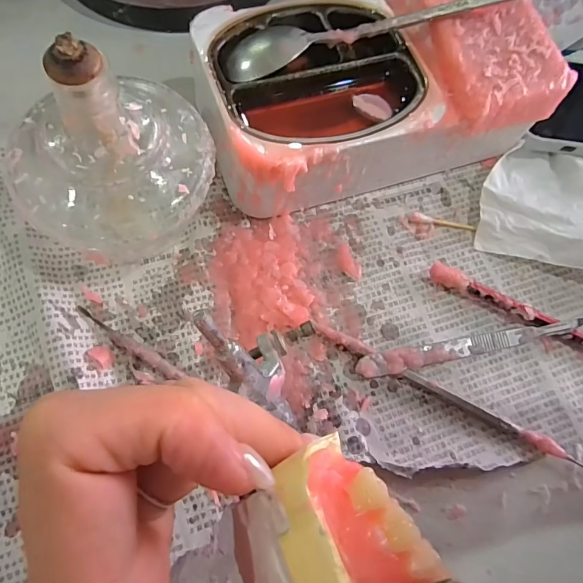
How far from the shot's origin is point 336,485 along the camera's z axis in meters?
0.103

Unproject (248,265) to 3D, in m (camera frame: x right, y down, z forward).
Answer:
(-0.025, -0.015, 0.234)

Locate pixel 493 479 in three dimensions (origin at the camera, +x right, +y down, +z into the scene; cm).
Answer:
(10.0, 9.4, 22.0)

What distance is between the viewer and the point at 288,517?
9.8 cm

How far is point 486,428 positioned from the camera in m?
0.229

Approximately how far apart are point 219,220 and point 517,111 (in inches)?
6.81

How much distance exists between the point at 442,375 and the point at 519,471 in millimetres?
58

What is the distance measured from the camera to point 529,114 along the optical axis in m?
0.247

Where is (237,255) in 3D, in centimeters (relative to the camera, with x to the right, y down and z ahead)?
(-3.1, -2.0, 23.5)

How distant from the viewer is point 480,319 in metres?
0.250

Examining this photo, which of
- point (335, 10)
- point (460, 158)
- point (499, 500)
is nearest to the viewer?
point (499, 500)

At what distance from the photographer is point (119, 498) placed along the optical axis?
0.078 m

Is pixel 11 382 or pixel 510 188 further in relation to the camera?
pixel 510 188

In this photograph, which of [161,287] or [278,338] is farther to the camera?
[161,287]

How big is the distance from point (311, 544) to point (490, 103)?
22.3cm

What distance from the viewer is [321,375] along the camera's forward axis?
0.222 metres

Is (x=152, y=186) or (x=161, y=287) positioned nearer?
(x=152, y=186)

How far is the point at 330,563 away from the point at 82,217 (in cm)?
15.7

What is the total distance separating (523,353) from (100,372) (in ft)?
0.747

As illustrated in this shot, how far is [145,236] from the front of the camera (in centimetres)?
18.3

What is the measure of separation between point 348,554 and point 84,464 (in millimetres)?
61

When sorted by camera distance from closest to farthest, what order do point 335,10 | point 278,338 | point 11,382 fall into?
1. point 278,338
2. point 11,382
3. point 335,10

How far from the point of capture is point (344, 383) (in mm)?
223
